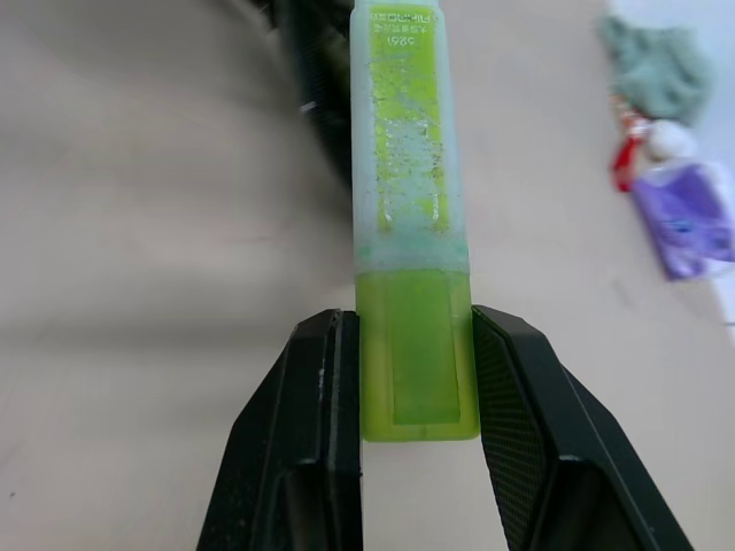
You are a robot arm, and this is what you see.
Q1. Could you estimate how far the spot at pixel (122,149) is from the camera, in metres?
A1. Approx. 0.205 metres

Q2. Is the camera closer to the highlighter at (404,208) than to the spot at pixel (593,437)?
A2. No

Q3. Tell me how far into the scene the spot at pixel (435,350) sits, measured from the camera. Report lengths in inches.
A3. Approx. 3.5 inches

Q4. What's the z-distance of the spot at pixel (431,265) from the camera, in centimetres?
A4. Approx. 9.4 centimetres

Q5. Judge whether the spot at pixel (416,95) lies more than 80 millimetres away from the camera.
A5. Yes

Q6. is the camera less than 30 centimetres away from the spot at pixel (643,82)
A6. No

